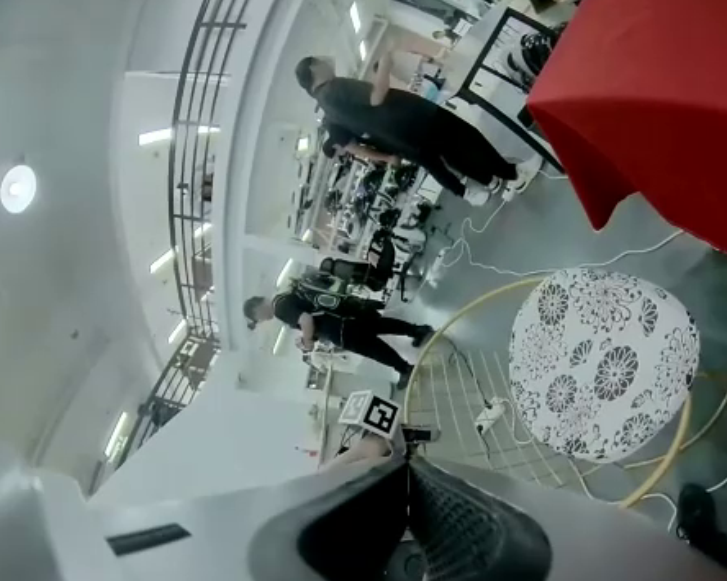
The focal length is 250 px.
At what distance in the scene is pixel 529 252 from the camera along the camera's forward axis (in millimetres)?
1205

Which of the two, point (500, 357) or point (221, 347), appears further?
point (221, 347)

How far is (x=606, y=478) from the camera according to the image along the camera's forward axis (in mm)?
408

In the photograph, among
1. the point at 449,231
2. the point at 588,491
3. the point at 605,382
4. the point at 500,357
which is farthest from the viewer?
the point at 449,231

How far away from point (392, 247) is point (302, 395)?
2093mm

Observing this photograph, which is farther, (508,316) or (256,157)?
(256,157)

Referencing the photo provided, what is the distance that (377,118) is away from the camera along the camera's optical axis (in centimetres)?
136.5

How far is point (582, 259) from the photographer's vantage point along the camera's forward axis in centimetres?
84.5

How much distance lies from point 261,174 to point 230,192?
47.8 cm

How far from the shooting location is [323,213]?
11.873 ft

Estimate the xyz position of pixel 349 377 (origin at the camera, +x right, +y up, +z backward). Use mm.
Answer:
(-185, -1017, -2826)

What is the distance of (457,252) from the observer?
6.931 feet

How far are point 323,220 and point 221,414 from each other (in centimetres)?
280.9

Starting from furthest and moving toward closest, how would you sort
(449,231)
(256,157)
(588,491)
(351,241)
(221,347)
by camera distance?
(221,347) > (351,241) > (256,157) > (449,231) > (588,491)

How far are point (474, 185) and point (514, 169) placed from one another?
0.52 m

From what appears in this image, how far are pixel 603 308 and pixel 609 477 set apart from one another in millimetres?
646

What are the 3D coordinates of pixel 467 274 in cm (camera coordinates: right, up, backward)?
(80.2, 14.7, -183.5)

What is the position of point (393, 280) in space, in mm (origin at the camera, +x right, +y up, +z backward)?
(396, 135, -3302)

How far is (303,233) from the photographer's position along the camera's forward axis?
11.893 ft

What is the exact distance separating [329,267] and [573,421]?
10.008 feet

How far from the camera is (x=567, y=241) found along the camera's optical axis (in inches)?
37.60

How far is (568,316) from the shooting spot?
0.41m

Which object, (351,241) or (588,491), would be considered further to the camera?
(351,241)
